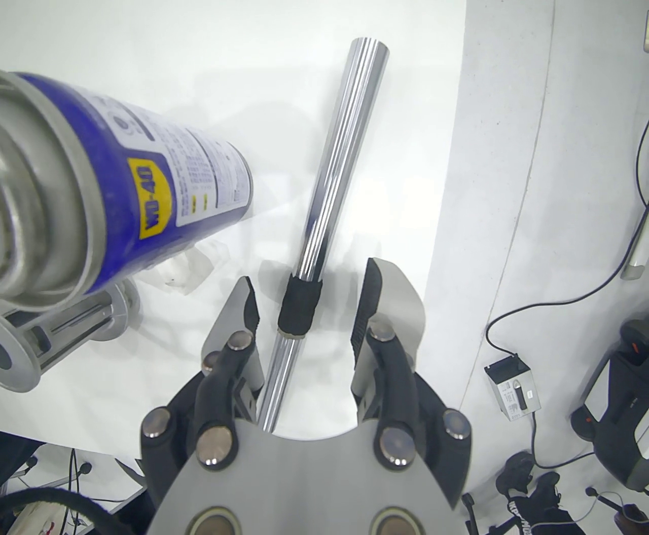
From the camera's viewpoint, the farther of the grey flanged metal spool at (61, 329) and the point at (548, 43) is the point at (548, 43).
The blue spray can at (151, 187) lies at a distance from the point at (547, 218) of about 38.0 inches.
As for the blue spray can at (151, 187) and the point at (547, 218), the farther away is the point at (547, 218).
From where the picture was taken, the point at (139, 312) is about 6.2 inches away.
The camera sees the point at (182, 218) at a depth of 2.6 inches.
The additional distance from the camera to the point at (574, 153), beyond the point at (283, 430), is 16.8 inches.
